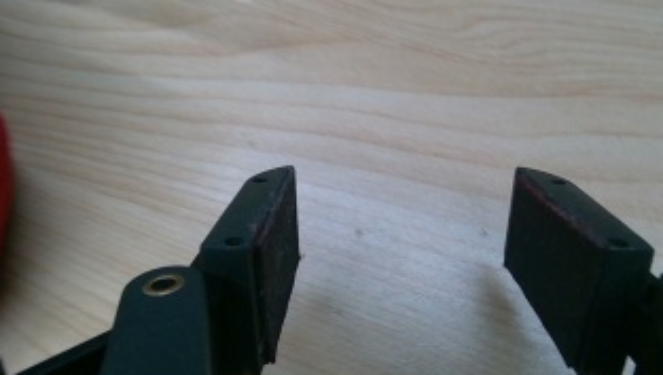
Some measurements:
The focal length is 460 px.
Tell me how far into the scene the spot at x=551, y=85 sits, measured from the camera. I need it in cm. Approximately 14.8 centimetres.
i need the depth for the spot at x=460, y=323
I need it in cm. 11.0 centimetres or so.
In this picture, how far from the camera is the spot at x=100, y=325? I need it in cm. About 12.1 centimetres from the camera.
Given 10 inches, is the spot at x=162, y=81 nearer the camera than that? yep
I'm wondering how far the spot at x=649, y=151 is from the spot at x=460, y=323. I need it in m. The distance is about 0.080 metres.
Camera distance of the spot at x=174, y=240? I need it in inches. It's roughly 5.2 inches from the lens.
